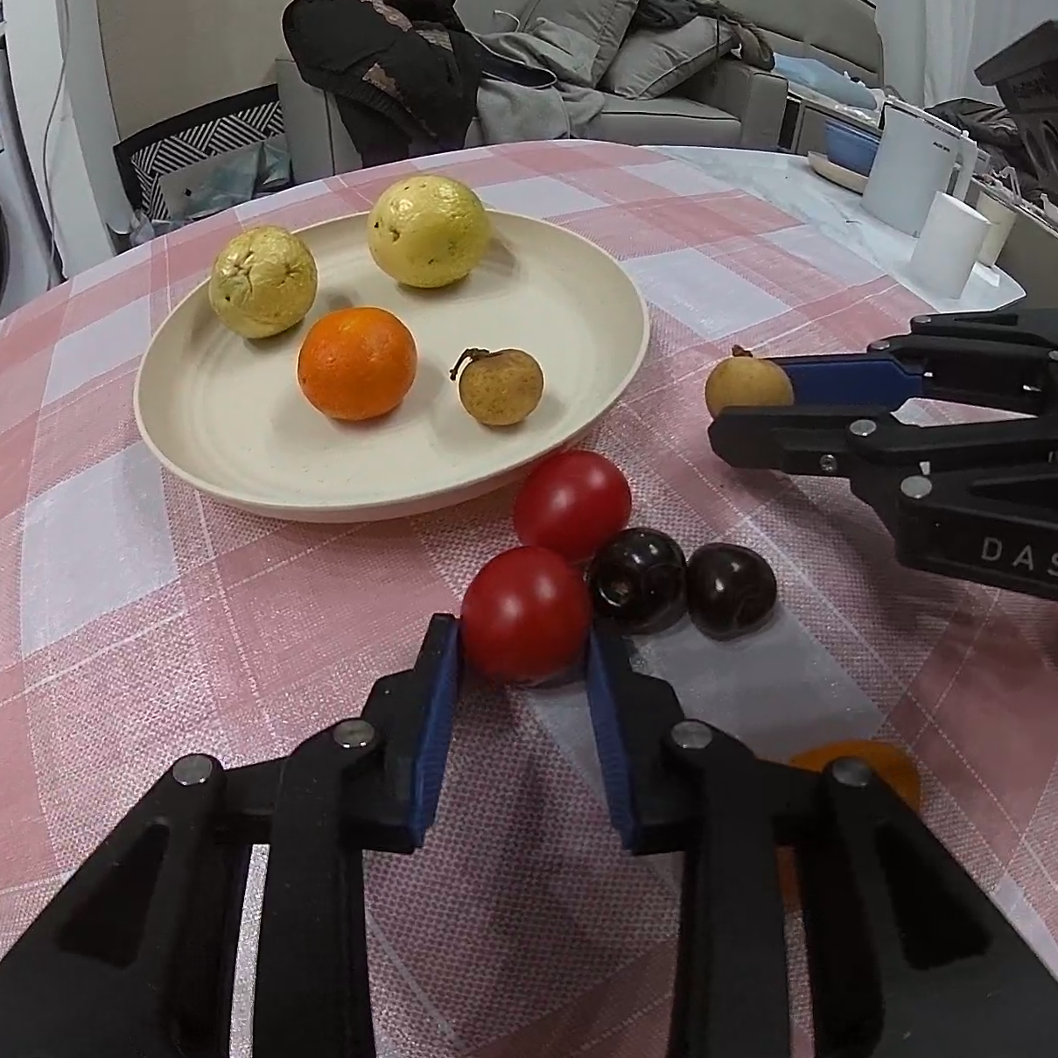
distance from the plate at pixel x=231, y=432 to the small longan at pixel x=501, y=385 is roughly 110mm
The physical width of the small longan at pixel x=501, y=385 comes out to 30mm.
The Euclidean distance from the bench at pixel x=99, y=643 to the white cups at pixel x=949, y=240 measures 906mm.
